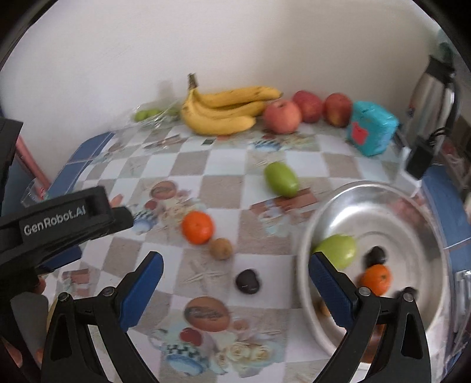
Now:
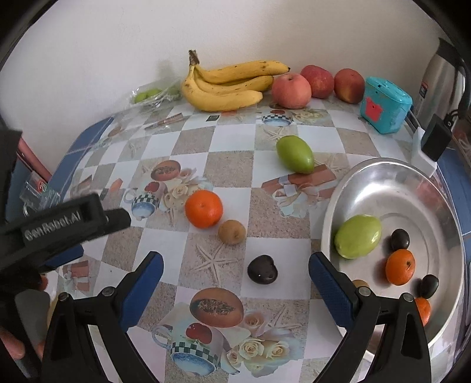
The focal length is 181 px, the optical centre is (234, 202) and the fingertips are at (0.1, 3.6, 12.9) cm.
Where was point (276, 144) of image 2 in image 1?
[265, 170]
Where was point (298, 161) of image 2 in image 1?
[283, 185]
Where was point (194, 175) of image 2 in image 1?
[190, 196]
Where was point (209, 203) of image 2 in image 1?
[203, 222]
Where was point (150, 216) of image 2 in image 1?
[149, 232]
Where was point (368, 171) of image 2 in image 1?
[349, 194]
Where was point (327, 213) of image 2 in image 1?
[307, 232]
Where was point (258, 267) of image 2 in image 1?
[244, 280]
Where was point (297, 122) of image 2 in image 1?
[285, 148]
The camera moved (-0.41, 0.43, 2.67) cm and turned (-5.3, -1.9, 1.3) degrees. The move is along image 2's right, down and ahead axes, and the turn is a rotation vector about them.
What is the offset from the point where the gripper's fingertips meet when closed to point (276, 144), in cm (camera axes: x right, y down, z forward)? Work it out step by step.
Same point in image 1: (265, 170)
Lens distortion: small
Without the rotation = (265, 170) rotated by (5.3, 1.9, -1.3) degrees = (271, 151)
Shift in y = 151 - 144 = 7 px, too small to triangulate
Depth by eye ≈ 21.1 cm
Right of the camera ≈ 5.2 cm
Down from the camera ≈ -7.1 cm
From the fingertips = (right, down, depth) - fingertips = (5.2, -7.1, 21.1) - (0.1, 3.6, 12.9) = (5.1, -10.7, 8.2) cm
Between the fingers? no
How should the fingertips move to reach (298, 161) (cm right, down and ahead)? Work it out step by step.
Same point in image 1: (283, 185)
Lens distortion: small
Without the rotation = (283, 185) rotated by (5.3, 1.9, -1.3) degrees = (290, 166)
Shift in x = 290 - 298 = -8 px, too small to triangulate
Depth by eye ≈ 19.6 cm
Right of the camera ≈ 7.4 cm
Down from the camera ≈ -4.8 cm
From the fingertips = (right, down, depth) - fingertips = (7.4, -4.8, 19.6) - (0.1, 3.6, 12.9) = (7.3, -8.4, 6.7) cm
Between the fingers? no
